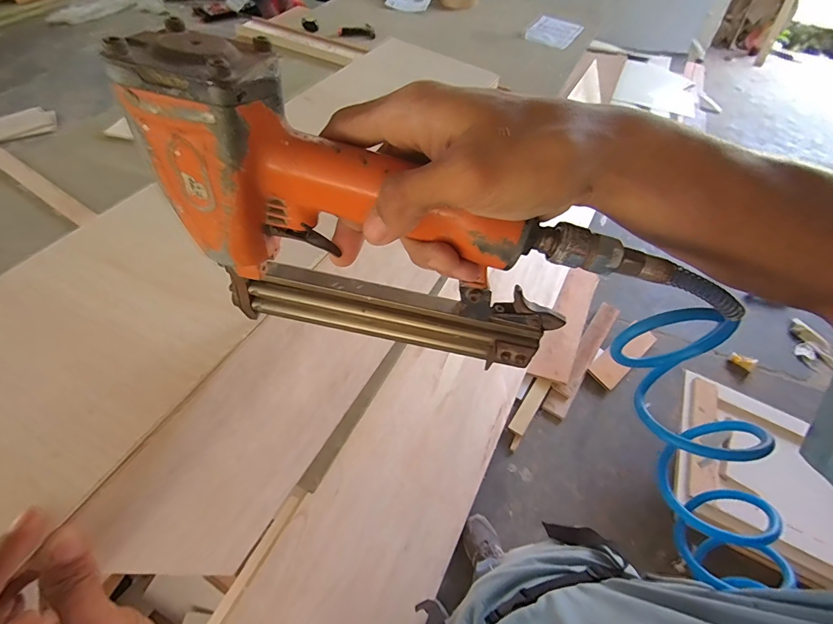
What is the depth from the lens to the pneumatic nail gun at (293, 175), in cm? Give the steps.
Edge pixels: (102, 41), (543, 336)
True size parallel to the image plane ≈ 30.2 cm
Apparent size = √((543 − 102)² + (336 − 41)²) = 531 px
Focal length ≈ 390 px
Distance from the camera = focal length × true size ÷ apparent size = 390 × 30.2 ÷ 531 = 22.2 cm
